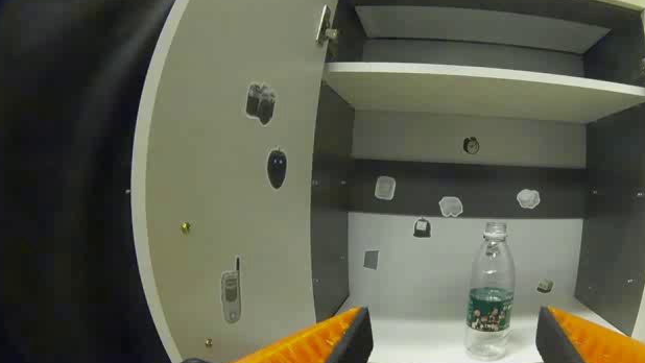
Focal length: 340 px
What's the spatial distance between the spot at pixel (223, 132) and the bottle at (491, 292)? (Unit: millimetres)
Looks like 372 millimetres.

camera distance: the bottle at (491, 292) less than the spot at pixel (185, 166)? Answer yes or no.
No

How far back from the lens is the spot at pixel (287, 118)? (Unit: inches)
Roughly 13 inches from the viewpoint.

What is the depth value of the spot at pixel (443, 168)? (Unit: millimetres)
The camera is 593 millimetres from the spot at pixel (443, 168).

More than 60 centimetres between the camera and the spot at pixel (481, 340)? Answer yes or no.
No

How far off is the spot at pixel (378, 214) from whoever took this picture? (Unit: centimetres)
That's 63 centimetres.

